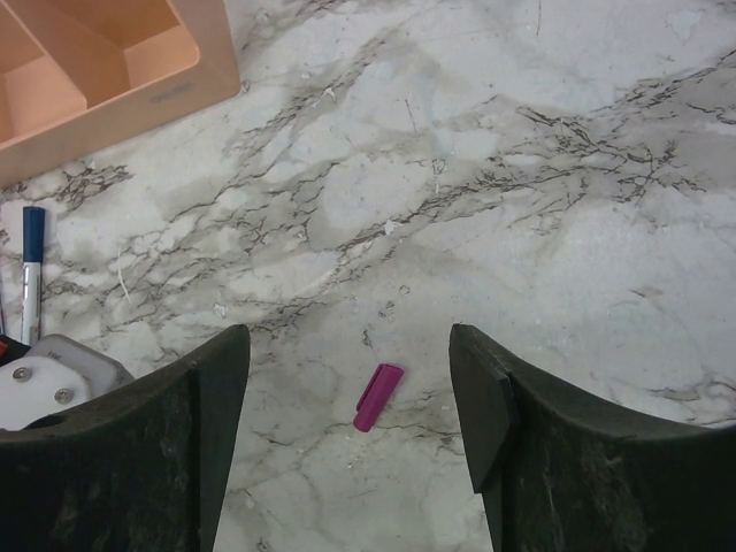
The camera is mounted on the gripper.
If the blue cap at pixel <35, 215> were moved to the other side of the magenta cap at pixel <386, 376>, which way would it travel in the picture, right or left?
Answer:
right
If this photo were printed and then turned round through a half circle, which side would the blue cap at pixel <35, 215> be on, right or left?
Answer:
right
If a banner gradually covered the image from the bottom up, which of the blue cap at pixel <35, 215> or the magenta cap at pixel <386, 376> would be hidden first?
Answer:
the magenta cap
